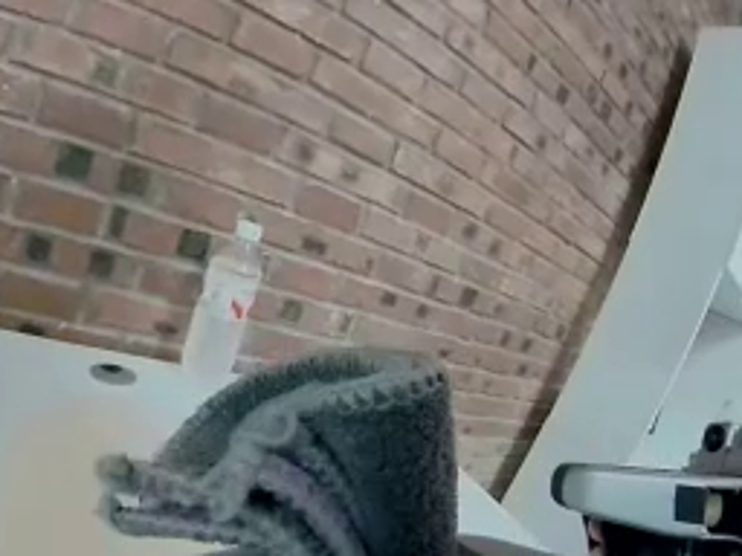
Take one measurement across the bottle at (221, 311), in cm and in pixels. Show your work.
Physical span ≈ 21.8 cm
Opposite edges: (202, 378), (249, 219)
Apparent span = sqrt((249 - 202)^2 + (378 - 219)^2) = 166 px
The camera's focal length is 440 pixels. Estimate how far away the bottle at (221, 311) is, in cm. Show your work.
Depth = focal length * physical span / apparent span = 440 * 21.8 / 166 = 57.8 cm
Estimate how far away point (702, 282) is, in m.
0.861
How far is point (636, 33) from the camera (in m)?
0.877
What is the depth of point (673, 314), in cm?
90.1
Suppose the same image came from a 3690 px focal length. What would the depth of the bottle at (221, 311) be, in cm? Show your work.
Depth = focal length * physical span / apparent span = 3690 * 21.8 / 166 = 484.6 cm
